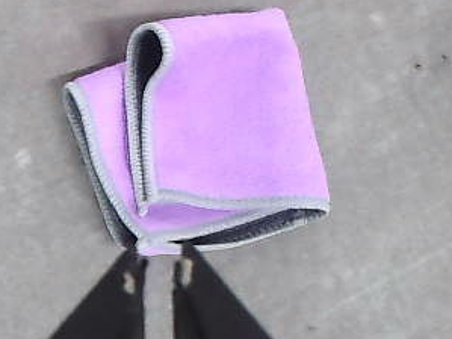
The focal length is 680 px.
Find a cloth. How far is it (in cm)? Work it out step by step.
Pixel: (194, 132)
Edge pixels: (169, 20), (218, 248)
Span in pixels = sqrt((218 - 169)^2 + (248 - 20)^2) = 233 px
Actual span: about 12.6 cm
Depth = focal length * actual span / span in pixels = 680 * 12.6 / 233 = 36.8 cm
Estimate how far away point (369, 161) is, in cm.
43.2
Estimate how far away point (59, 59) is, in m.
0.389
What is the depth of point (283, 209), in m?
0.397
